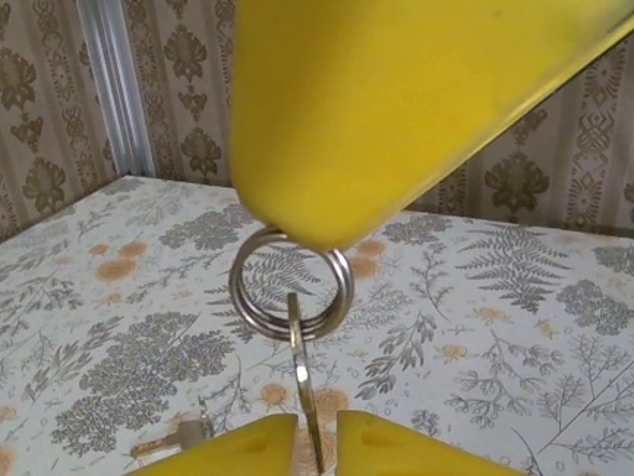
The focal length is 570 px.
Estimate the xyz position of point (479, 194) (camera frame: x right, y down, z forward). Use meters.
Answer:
(0.186, -0.051, 0.659)

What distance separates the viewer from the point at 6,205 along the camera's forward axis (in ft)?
2.232

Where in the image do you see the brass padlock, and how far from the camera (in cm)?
[176,435], 36.7 cm

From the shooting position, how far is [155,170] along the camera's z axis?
85.7 centimetres

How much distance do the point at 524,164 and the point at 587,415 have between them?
325mm

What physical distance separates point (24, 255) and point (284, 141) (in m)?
0.633

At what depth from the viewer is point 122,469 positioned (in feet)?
1.140

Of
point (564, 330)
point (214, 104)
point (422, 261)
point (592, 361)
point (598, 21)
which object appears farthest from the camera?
point (214, 104)

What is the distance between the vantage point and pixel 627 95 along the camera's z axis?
1.797ft

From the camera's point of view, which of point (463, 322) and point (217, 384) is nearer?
point (217, 384)

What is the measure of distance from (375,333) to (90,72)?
56.6cm

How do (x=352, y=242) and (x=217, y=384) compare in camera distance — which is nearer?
(x=352, y=242)

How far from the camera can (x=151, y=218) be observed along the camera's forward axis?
2.185 feet

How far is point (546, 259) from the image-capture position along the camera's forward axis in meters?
0.530

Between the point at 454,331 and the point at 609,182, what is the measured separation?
0.277 m

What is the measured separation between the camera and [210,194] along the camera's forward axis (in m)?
0.722

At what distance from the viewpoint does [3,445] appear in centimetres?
36.8

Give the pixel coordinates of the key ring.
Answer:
(290, 290)

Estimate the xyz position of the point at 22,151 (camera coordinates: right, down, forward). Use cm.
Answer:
(-36.4, -10.7, 69.2)
